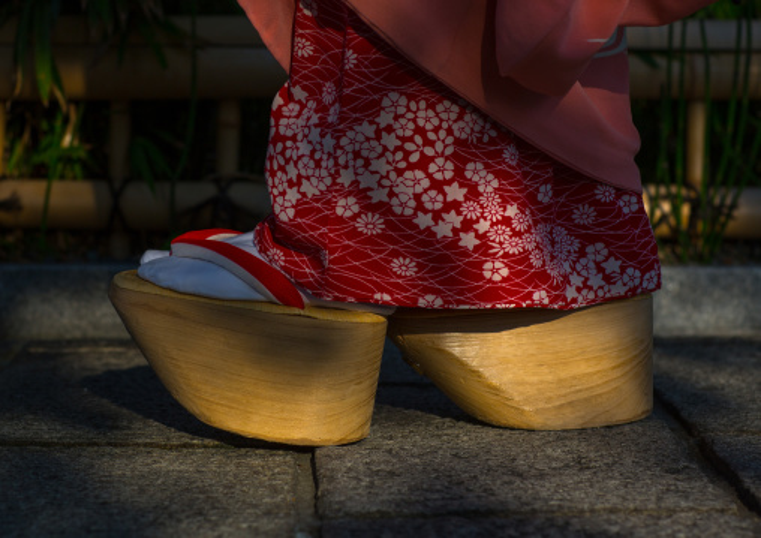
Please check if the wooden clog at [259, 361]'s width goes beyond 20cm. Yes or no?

no

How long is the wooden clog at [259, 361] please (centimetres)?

22

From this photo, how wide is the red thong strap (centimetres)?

2

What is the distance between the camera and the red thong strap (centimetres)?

128

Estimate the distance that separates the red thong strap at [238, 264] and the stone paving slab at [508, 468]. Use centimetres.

27

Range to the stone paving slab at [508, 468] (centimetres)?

125

